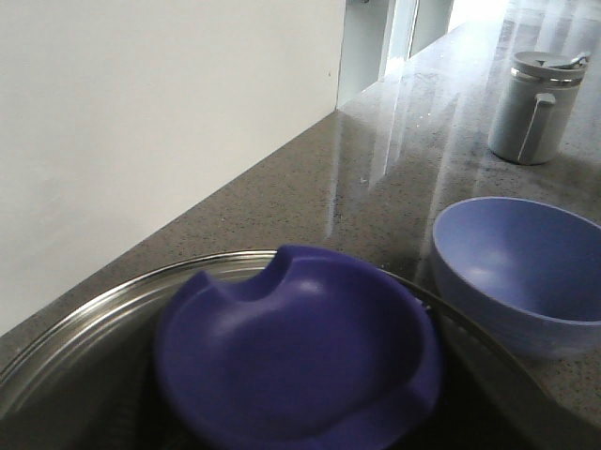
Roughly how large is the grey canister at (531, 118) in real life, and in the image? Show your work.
Physical size ≈ 14.3 cm
Endpoints: (517, 162), (552, 53)
Apparent size = √((552 − 517)² + (162 − 53)²) = 114 px
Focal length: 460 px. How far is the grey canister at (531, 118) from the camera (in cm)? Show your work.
Distance = focal length × physical size ÷ apparent size = 460 × 14.3 ÷ 114 = 57.7 cm
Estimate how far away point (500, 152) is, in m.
0.619
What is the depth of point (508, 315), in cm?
31.3
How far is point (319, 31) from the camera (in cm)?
60.9
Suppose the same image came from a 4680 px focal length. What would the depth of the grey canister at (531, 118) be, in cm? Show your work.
Distance = focal length × physical size ÷ apparent size = 4680 × 14.3 ÷ 114 = 587.1 cm
